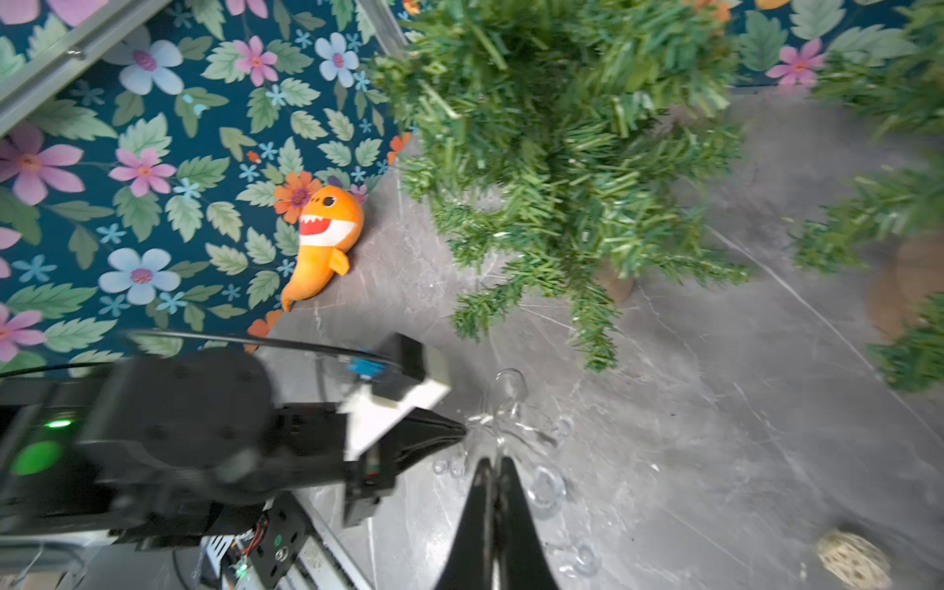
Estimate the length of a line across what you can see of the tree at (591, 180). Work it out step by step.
True span ≈ 20.4 cm
Opposite edges: (409, 191), (709, 174)
Span in the image = √((709 − 409)² + (191 − 174)²) = 300 px
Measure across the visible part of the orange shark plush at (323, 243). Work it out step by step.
True span ≈ 19.8 cm
Opposite edges: (306, 298), (341, 189)
Span in the image = √((341 − 306)² + (298 − 189)²) = 114 px
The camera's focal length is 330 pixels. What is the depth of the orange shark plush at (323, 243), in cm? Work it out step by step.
Depth = focal length × true span ÷ span in the image = 330 × 19.8 ÷ 114 = 57.3 cm
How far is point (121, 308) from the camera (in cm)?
52.5
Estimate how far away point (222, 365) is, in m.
0.188
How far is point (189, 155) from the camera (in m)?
0.544
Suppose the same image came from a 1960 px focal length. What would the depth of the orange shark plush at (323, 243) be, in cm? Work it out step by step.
Depth = focal length × true span ÷ span in the image = 1960 × 19.8 ÷ 114 = 340.4 cm
